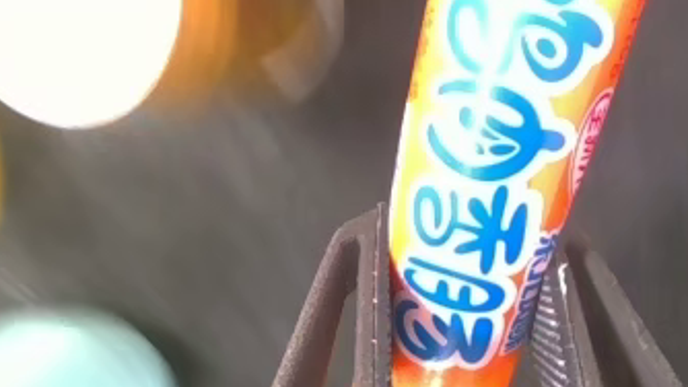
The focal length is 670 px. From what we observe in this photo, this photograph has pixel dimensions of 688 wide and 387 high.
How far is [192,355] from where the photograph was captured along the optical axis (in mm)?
254

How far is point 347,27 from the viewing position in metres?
0.209

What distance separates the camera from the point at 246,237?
0.773 ft

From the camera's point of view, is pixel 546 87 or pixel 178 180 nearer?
pixel 546 87

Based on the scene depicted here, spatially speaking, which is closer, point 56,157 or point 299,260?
point 299,260

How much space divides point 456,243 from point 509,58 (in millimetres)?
30

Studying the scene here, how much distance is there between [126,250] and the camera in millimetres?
252

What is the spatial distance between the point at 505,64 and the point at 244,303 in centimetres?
17.0

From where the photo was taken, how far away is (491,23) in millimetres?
93

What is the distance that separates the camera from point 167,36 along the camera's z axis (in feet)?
0.426

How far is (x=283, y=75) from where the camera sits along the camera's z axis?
218mm

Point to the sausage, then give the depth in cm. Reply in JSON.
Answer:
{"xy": [503, 134], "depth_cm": 9.7}

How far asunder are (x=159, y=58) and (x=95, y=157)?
0.424ft

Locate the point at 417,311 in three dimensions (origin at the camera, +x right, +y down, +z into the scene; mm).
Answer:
(13, 20, 113)

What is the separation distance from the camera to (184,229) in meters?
0.243

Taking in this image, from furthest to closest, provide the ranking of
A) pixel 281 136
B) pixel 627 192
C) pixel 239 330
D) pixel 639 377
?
1. pixel 239 330
2. pixel 281 136
3. pixel 627 192
4. pixel 639 377

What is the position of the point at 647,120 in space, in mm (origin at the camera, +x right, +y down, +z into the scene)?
(86, -21, 186)

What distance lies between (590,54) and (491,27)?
0.046 feet
